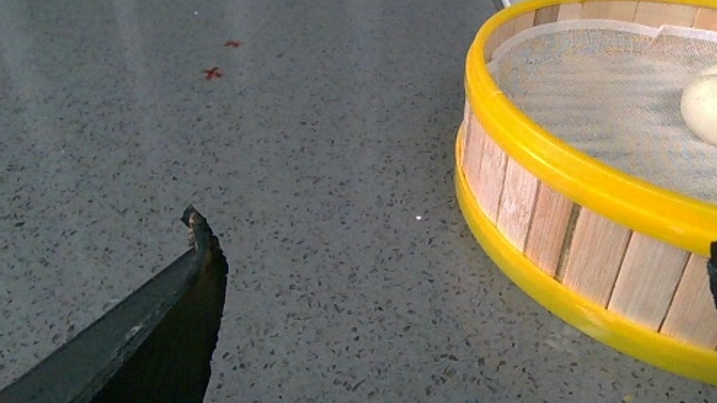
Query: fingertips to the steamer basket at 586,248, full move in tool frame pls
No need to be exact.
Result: 0.05 metres to the right, 0.06 metres down and 0.07 metres forward
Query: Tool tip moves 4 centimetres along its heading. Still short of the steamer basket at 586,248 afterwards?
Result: yes
